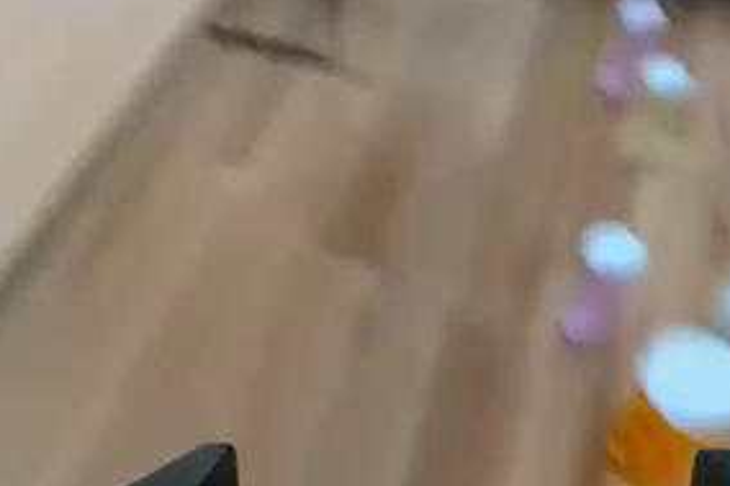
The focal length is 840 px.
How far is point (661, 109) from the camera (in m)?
0.48
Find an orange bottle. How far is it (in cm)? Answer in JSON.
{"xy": [682, 412], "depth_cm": 31.9}
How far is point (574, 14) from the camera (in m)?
0.61
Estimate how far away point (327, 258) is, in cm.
43.2
